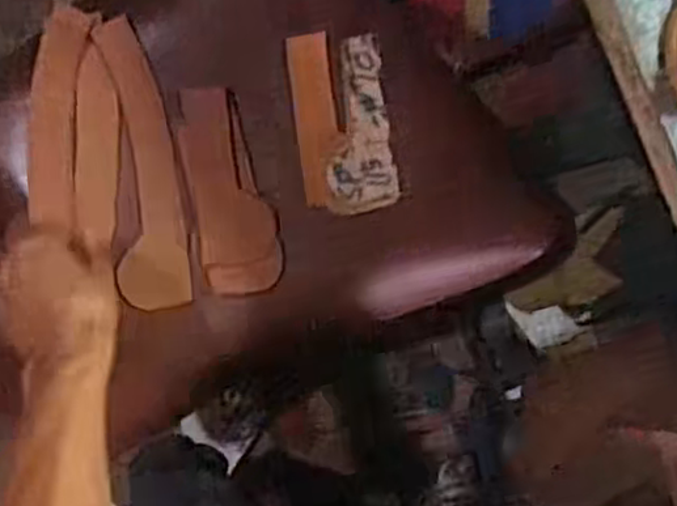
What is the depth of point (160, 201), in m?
0.645
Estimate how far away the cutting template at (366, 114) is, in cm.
65.4
